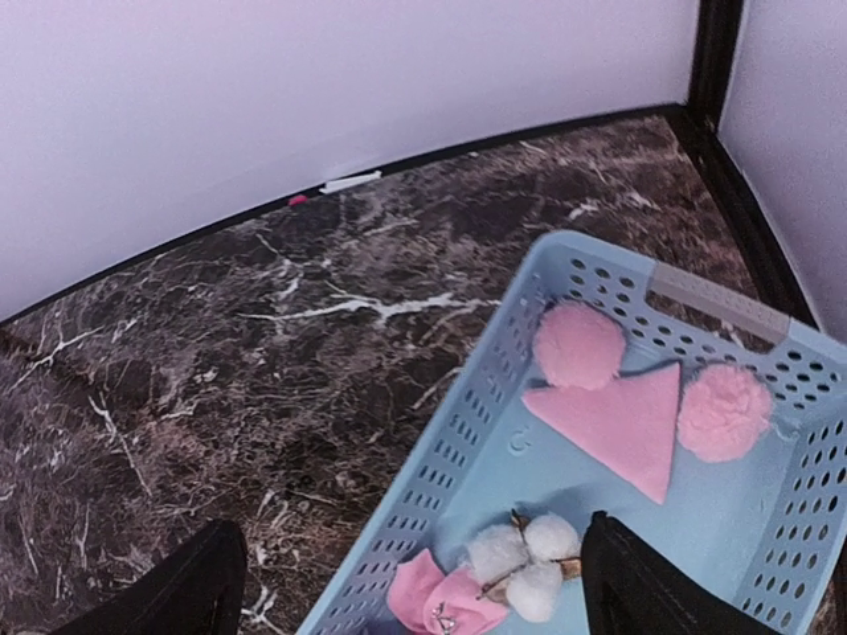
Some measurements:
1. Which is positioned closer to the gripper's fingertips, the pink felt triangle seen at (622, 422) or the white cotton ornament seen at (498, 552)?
white cotton ornament
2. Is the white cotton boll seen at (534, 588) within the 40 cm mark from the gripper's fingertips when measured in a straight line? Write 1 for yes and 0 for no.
1
